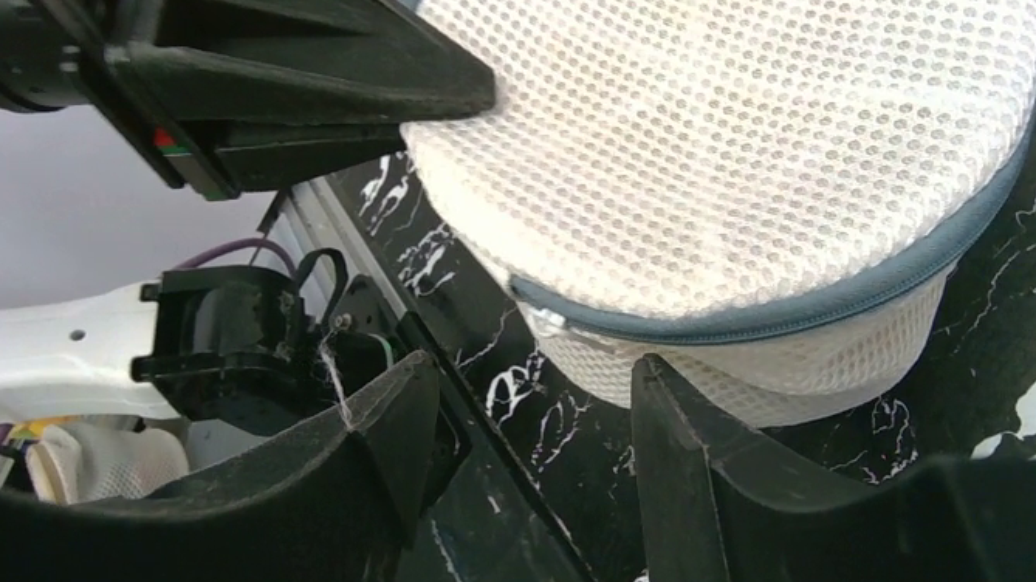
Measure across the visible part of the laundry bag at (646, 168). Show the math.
Physical size ≈ 13.3 cm
Endpoints: (417, 168), (1019, 168)
Apparent size = 1019 − 417 = 602 px
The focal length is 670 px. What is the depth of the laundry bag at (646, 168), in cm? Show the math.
Depth = focal length × physical size ÷ apparent size = 670 × 13.3 ÷ 602 = 14.8 cm
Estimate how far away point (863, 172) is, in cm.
14.2
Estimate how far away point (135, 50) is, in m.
0.15
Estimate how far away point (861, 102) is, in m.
0.15
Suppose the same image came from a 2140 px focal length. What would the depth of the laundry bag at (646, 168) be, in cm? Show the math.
Depth = focal length × physical size ÷ apparent size = 2140 × 13.3 ÷ 602 = 47.3 cm
